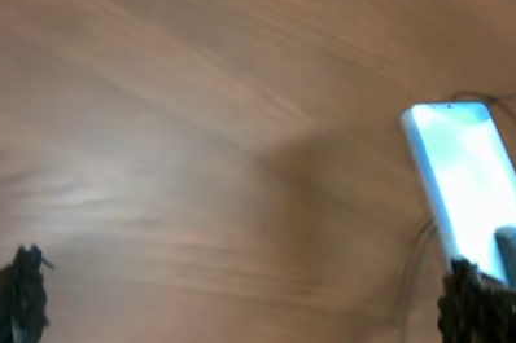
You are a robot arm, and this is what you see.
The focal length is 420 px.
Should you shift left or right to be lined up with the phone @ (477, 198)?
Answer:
Right.
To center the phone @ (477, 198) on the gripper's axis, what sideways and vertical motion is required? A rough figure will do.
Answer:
Right 16 centimetres and down 10 centimetres.
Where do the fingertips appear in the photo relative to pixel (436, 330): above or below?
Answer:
Above.
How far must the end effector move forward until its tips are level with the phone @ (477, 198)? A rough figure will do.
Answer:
18 centimetres.
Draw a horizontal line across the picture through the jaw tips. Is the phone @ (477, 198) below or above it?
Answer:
Above.
